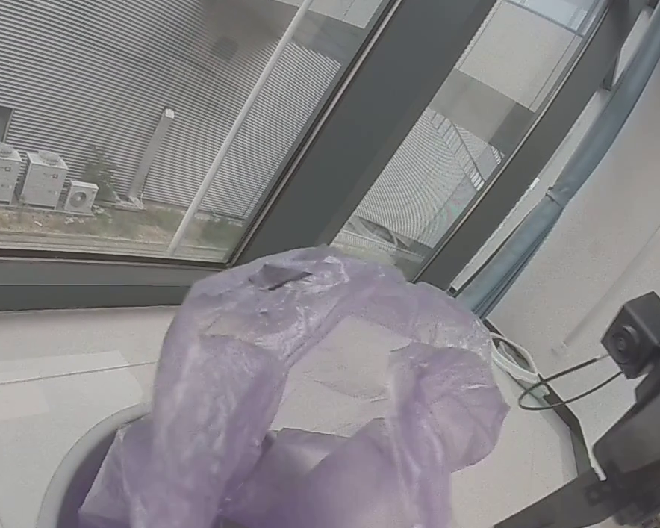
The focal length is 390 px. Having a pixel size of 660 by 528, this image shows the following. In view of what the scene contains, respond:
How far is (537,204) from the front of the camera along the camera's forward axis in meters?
2.441

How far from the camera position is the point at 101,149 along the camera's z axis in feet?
1.703

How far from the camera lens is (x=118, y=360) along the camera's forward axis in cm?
50.9

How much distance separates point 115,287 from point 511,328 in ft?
8.782

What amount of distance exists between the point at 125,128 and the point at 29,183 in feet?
0.556

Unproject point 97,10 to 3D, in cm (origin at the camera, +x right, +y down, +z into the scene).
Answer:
(-27.1, -34.7, 40.4)

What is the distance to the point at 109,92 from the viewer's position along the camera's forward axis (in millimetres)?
481

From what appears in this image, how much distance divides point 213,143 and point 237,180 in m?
0.107

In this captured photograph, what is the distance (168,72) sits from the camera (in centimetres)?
53.5

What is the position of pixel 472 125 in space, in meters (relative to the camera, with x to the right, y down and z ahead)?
(0.523, -0.497, 1.413)

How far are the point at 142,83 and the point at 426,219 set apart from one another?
1329 millimetres

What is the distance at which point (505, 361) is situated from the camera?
2303 millimetres

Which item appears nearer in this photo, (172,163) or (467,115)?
(172,163)

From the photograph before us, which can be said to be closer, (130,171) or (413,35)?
(130,171)

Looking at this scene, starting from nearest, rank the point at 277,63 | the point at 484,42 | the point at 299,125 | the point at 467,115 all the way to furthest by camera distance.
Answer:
the point at 277,63 → the point at 299,125 → the point at 484,42 → the point at 467,115

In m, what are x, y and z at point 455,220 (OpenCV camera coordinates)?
(0.599, -0.210, 1.914)

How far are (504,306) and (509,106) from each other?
152.4 centimetres

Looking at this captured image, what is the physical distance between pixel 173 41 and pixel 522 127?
171.2 cm

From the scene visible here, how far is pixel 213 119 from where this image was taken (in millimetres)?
645

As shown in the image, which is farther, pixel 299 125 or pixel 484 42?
pixel 484 42

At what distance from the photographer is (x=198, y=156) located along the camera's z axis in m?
0.667

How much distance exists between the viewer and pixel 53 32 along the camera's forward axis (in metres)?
0.375

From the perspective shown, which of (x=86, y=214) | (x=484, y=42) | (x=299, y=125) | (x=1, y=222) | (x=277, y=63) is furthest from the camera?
(x=484, y=42)
